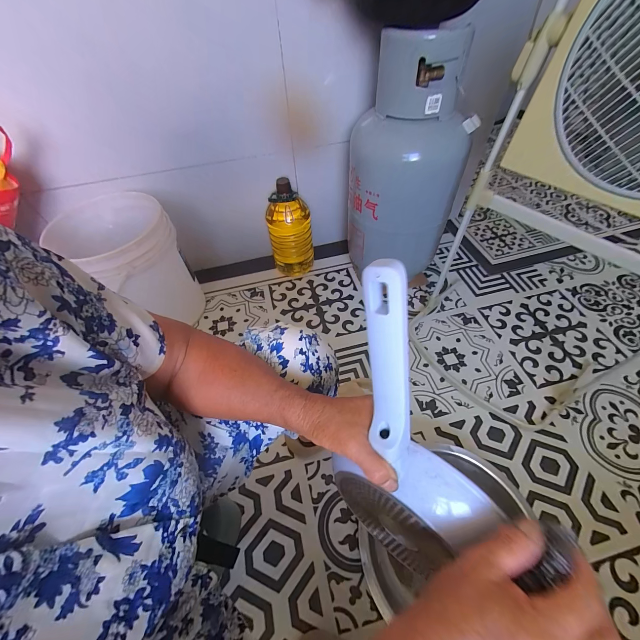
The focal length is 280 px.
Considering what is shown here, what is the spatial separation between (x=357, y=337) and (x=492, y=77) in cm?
73.1

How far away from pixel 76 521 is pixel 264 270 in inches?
39.21

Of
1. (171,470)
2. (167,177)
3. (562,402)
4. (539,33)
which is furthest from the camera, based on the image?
(167,177)

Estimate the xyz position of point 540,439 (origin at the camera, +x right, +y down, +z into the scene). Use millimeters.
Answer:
(560, 304, 717)

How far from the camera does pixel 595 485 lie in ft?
2.15

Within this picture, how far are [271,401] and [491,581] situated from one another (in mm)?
225

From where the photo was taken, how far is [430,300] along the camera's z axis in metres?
0.99

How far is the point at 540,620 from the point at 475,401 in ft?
2.22

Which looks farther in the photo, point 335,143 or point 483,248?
point 483,248

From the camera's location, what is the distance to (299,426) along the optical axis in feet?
0.98

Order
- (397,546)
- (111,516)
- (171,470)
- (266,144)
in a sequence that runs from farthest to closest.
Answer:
(266,144) → (397,546) → (171,470) → (111,516)

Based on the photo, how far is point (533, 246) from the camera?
1.11 meters

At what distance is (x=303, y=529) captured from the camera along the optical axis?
64.4 centimetres

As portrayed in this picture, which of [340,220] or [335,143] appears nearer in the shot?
[335,143]

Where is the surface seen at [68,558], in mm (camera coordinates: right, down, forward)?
(-170, 161, 191)

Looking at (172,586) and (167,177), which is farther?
(167,177)

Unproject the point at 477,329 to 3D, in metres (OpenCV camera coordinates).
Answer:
(0.517, 0.032, 0.925)

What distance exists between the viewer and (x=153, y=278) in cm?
78.3

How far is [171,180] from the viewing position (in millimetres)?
1028

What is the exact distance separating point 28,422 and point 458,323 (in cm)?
100.5

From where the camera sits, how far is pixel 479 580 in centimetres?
20.0

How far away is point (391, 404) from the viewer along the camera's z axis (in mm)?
251

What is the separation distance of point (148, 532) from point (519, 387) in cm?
91.3
